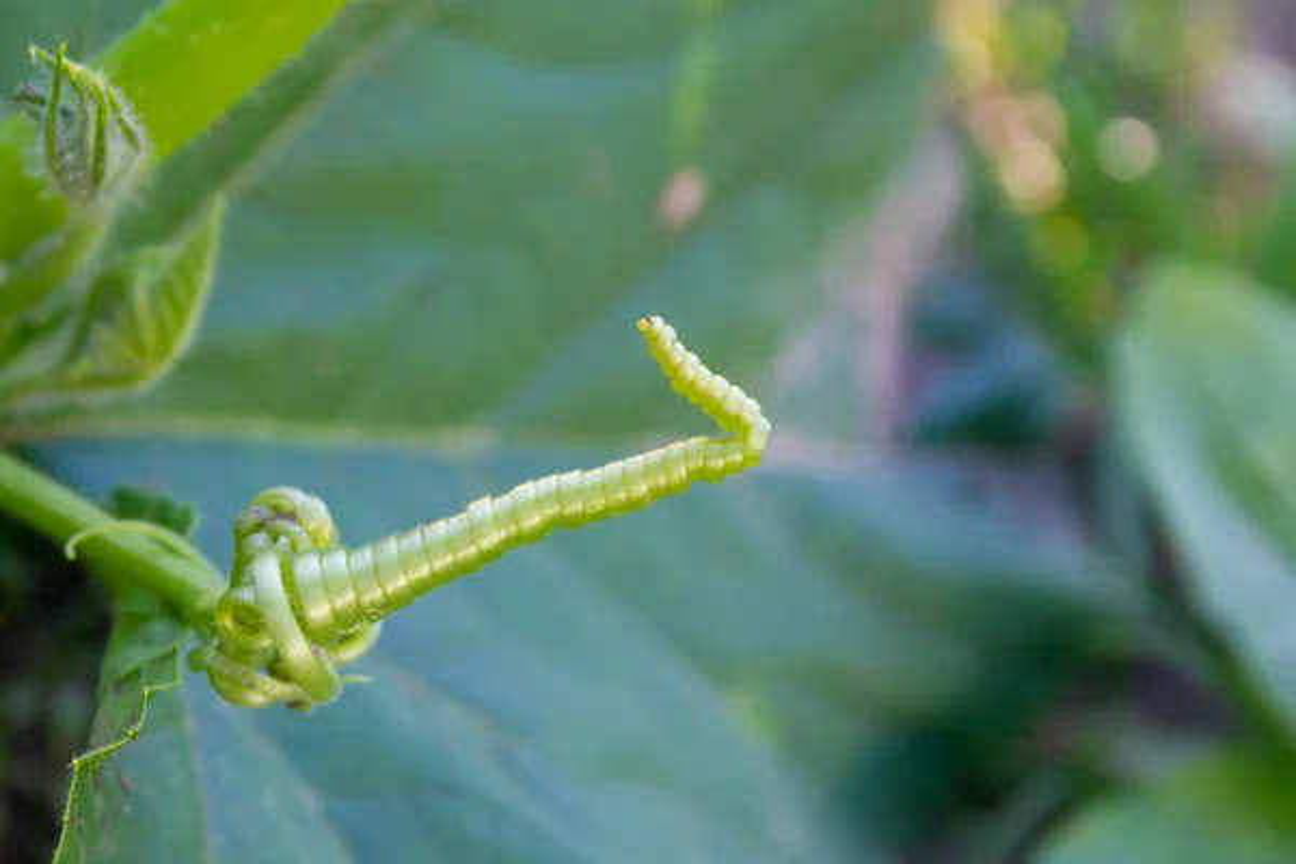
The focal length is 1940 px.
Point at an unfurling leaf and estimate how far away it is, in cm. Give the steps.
Pixel: (85, 130)
Edges: (33, 46), (119, 197)
Apparent span = sqrt((119 - 33)**2 + (197 - 46)**2) = 174 px
True span ~ 1.6 cm
Depth = focal length * true span / apparent span = 1940 * 1.6 / 174 = 17.8 cm
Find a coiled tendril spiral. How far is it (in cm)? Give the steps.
Pixel: (381, 577)
Edges: (195, 659), (752, 400)
Apparent span = sqrt((752 - 195)**2 + (659 - 400)**2) = 614 px
True span ~ 5.3 cm
Depth = focal length * true span / apparent span = 1940 * 5.3 / 614 = 16.7 cm
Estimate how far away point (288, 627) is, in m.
0.169
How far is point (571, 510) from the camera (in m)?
0.166
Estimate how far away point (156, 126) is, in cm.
19.2
